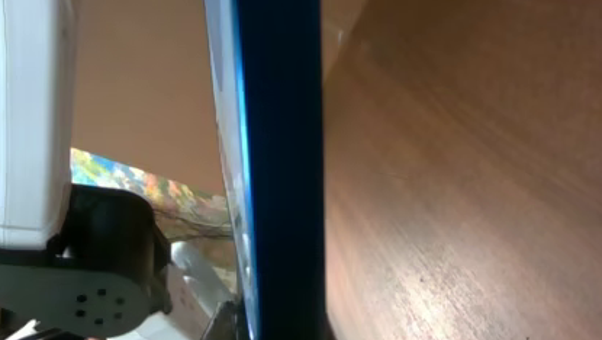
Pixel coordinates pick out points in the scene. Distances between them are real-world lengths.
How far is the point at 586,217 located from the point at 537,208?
45 mm

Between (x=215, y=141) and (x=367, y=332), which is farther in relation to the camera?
(x=215, y=141)

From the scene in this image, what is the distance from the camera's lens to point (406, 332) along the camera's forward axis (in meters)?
0.53

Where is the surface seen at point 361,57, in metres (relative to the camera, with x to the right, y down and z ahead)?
(0.103, -0.193, 0.808)

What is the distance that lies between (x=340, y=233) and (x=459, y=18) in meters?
0.34

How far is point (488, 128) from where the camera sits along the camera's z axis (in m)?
0.51

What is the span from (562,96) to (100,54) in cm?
70.2

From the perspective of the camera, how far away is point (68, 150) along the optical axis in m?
0.28

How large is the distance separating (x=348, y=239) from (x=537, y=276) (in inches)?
11.70

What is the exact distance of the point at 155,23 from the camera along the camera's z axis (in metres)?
0.79

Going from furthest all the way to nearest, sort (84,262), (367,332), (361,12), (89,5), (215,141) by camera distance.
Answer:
1. (215,141)
2. (361,12)
3. (89,5)
4. (367,332)
5. (84,262)

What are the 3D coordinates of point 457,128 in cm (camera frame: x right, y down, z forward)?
(17.8, -4.8, 55.3)

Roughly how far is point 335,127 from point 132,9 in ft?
1.32

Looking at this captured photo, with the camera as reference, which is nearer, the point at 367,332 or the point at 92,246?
the point at 92,246

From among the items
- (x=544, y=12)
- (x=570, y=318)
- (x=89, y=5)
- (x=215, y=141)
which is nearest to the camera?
(x=570, y=318)

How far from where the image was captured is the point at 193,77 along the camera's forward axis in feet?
2.79

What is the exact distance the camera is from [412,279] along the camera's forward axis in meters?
0.55

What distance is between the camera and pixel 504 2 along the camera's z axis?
1.797 feet

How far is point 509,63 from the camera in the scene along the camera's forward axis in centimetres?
51.4

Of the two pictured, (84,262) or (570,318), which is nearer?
(84,262)

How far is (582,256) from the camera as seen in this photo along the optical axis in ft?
1.27

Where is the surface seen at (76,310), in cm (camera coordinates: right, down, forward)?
(-14.9, 9.3, 30.3)
